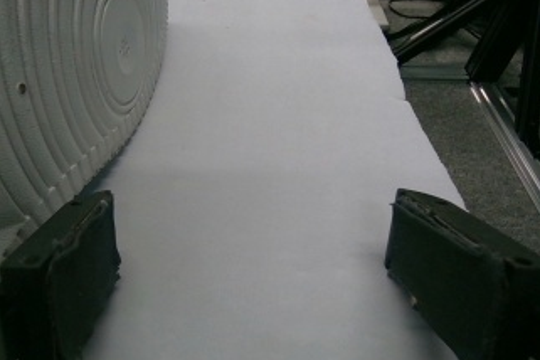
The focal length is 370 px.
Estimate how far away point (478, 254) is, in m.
0.063
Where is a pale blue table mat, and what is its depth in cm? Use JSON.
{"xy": [268, 157], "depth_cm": 13.0}
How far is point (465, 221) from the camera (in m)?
0.074
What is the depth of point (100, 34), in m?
0.108
